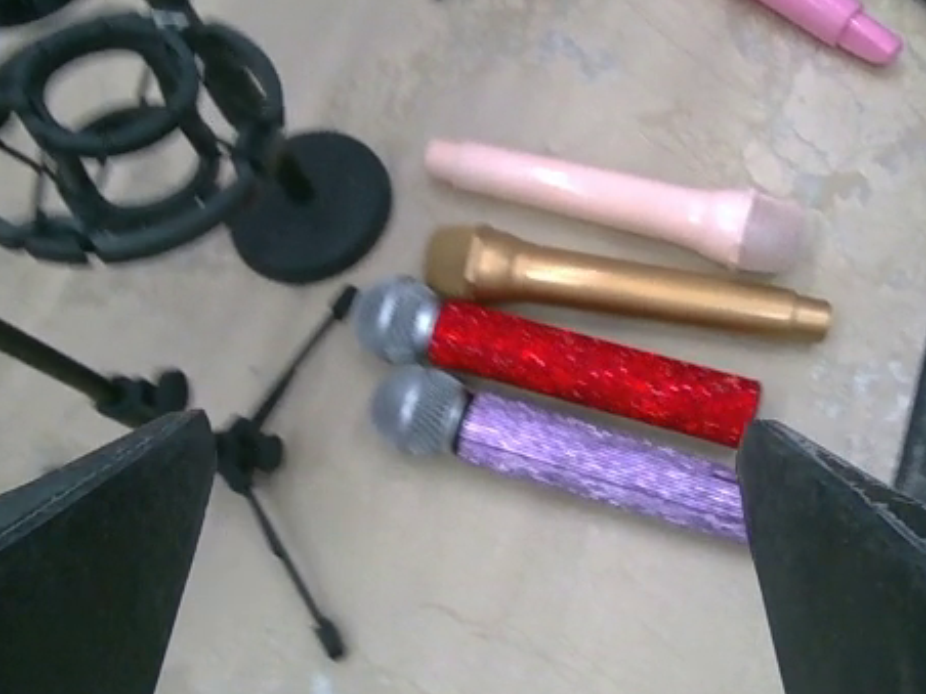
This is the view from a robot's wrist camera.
gripper advance to level with the gold microphone at (484, 267) = 0.270 meters
